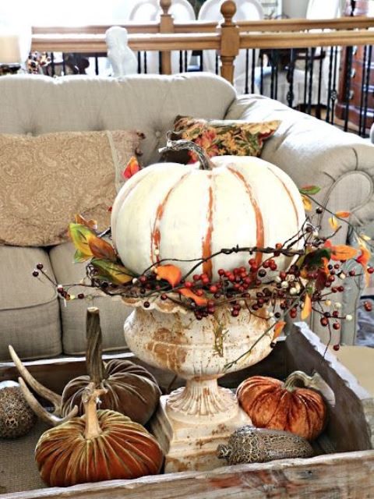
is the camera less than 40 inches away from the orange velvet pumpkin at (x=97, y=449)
Nope
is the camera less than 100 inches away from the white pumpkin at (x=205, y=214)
Yep
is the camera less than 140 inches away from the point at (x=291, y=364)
Yep
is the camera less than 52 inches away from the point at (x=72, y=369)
Nope
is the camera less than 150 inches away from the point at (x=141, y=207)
Yep
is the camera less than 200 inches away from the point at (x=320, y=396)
Yep
